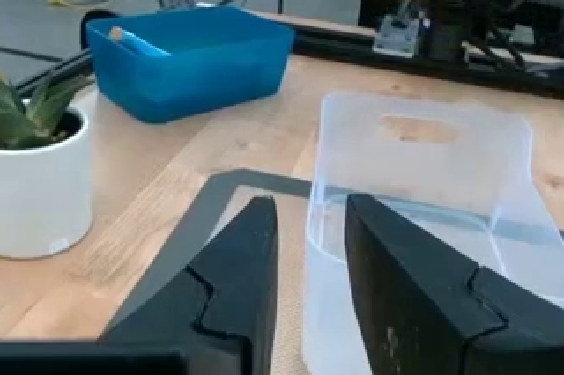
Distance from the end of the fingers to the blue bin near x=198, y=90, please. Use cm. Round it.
44
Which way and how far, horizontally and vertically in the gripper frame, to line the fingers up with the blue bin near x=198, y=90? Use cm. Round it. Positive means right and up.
(-7, -11)
